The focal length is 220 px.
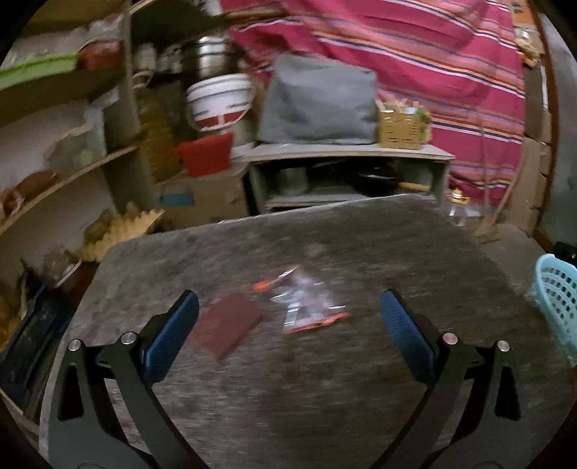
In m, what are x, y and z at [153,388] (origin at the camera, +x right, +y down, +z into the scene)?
(-0.144, 0.169, 0.160)

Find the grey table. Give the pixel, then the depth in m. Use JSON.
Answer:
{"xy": [325, 379], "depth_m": 0.172}

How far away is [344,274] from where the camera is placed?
28.7 centimetres

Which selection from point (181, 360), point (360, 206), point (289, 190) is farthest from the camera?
point (289, 190)

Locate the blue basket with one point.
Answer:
(557, 299)

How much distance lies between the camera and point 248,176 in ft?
2.622

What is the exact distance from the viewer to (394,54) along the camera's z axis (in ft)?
2.422

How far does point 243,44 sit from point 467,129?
1.320 meters

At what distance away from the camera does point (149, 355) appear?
0.058 meters

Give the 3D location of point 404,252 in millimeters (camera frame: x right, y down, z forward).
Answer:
(175, 33, 305)

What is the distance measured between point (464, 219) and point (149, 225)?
1432mm

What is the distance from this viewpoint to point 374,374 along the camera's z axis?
0.544 ft

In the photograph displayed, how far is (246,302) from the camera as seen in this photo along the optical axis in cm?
24.7

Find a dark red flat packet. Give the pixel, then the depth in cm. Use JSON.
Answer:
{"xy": [227, 325], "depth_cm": 22.3}

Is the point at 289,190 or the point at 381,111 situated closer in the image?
the point at 381,111

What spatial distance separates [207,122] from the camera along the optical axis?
82.5 cm

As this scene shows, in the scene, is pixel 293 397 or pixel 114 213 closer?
pixel 293 397

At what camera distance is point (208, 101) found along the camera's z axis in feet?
2.551

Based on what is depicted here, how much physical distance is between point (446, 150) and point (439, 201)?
19.56 inches

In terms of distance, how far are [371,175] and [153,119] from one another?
883 millimetres
